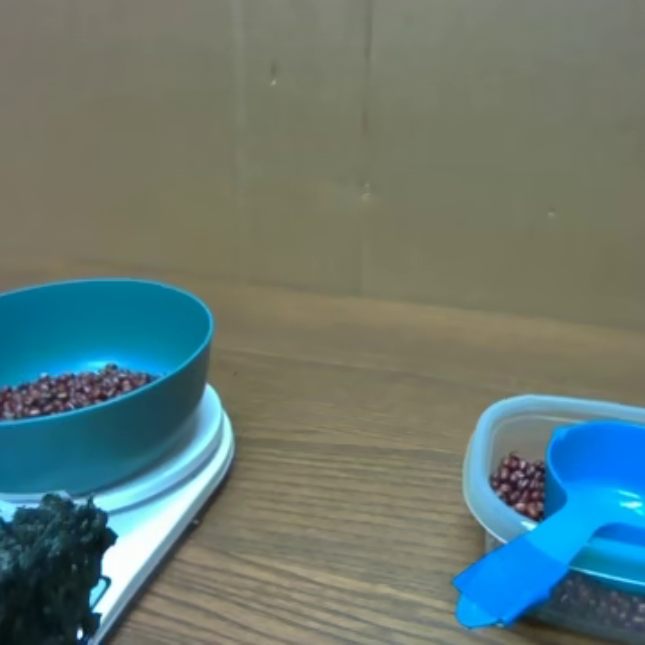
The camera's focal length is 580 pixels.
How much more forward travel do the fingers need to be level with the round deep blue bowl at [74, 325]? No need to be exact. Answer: 28 centimeters
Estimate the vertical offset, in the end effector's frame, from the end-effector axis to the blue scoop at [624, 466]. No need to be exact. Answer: down: 14 centimeters
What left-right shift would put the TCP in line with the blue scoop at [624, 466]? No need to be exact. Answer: right: 13 centimeters
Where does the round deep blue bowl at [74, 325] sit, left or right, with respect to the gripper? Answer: left
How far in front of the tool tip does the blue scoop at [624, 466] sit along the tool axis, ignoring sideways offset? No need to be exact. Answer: 19 centimeters
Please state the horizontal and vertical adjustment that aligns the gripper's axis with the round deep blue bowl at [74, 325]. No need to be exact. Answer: left: 21 centimeters; down: 10 centimeters
